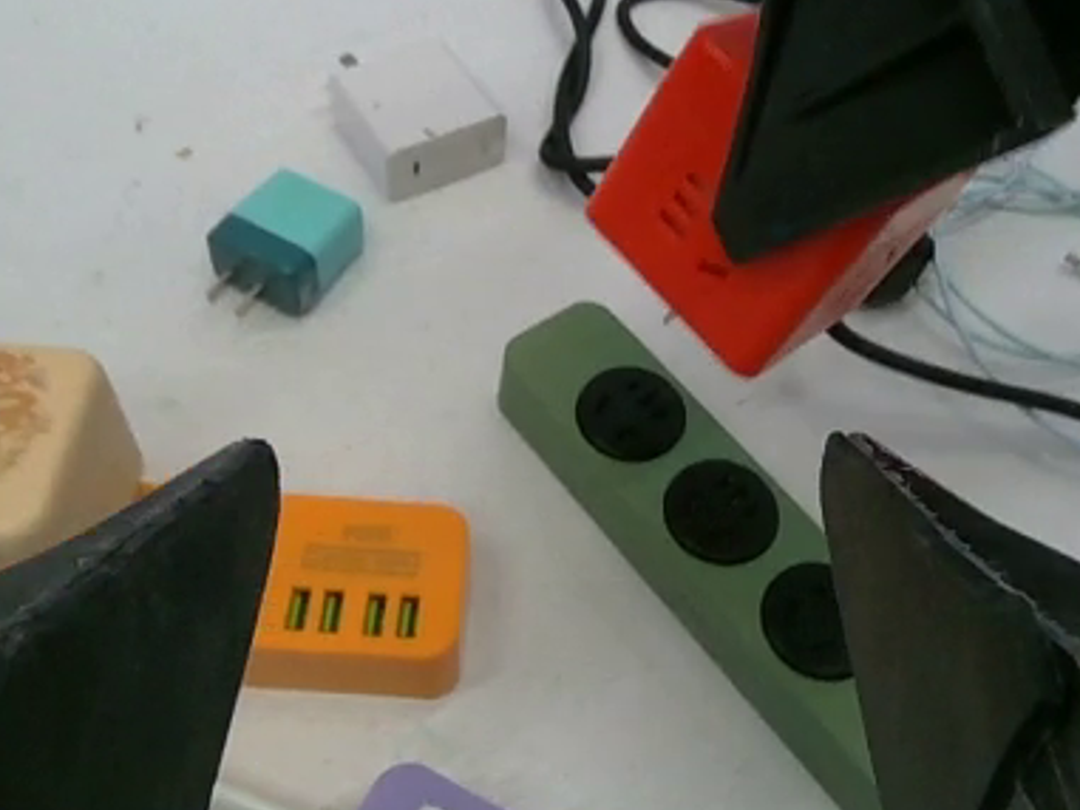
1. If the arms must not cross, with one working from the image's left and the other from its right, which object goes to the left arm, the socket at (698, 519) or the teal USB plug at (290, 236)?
the teal USB plug
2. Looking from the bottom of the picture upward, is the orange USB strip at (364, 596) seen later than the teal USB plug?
no
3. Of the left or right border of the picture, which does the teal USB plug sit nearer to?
left
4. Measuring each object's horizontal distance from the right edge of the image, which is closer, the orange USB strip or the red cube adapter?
the red cube adapter
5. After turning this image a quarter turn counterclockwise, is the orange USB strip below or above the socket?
below
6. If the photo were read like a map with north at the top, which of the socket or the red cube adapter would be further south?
the socket
